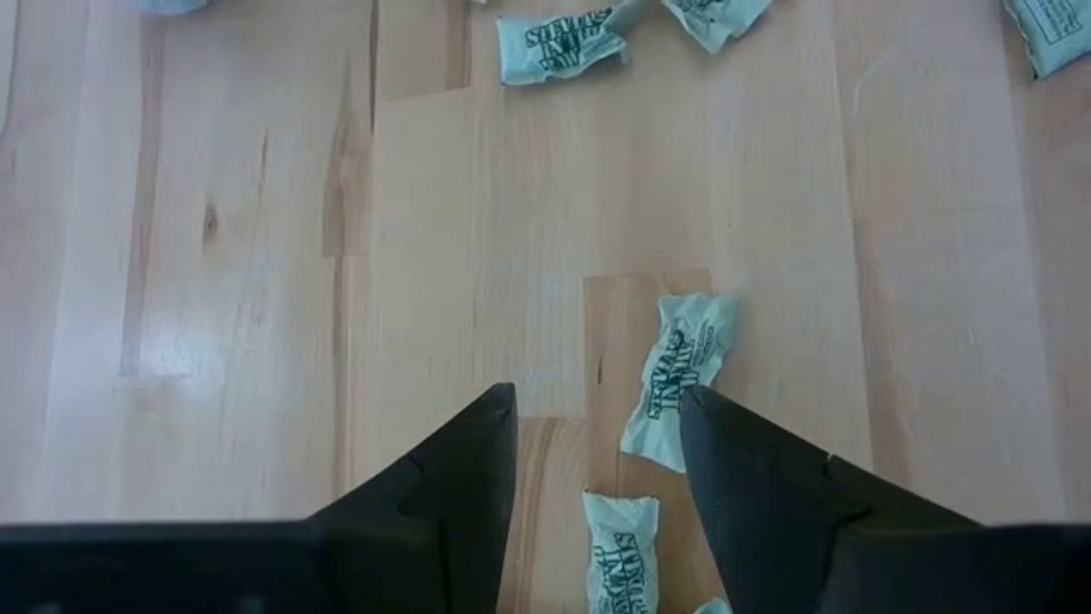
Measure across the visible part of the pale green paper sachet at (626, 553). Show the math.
Real size ~ 1.9 cm
Endpoints: (592, 553), (653, 553)
Size in pixels = 653 - 592 = 61 px
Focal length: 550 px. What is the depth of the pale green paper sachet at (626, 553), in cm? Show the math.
Distance from the camera = focal length * real size / size in pixels = 550 * 1.9 / 61 = 17.1 cm
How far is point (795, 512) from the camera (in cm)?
6.5
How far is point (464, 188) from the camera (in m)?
0.211
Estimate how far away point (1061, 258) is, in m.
0.155
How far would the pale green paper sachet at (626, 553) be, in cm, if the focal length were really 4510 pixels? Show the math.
Distance from the camera = focal length * real size / size in pixels = 4510 * 1.9 / 61 = 140.5 cm
